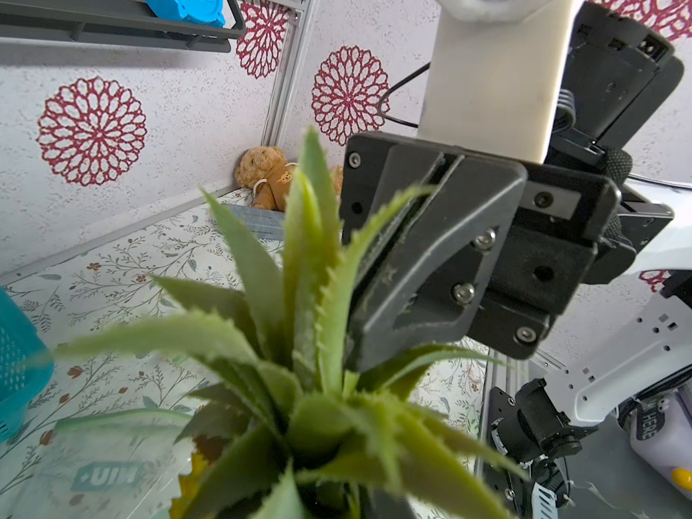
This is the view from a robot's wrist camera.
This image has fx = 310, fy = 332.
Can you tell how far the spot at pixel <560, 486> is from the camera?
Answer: 54 centimeters
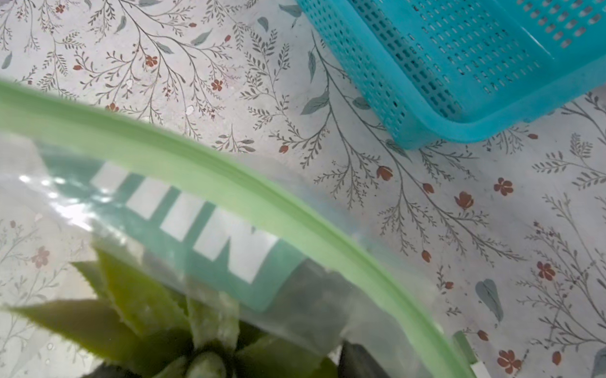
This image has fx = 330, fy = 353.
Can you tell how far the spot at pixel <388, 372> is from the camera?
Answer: 9 centimeters
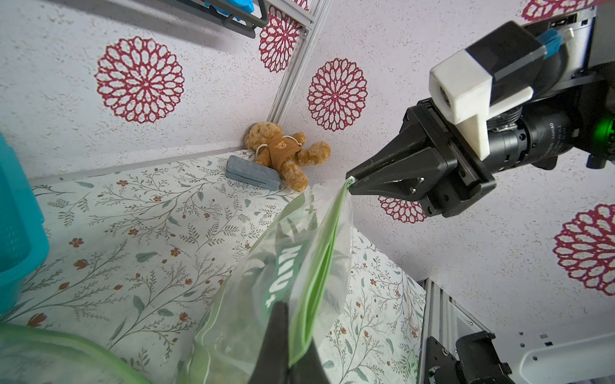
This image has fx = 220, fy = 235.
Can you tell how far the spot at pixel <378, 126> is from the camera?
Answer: 67 centimeters
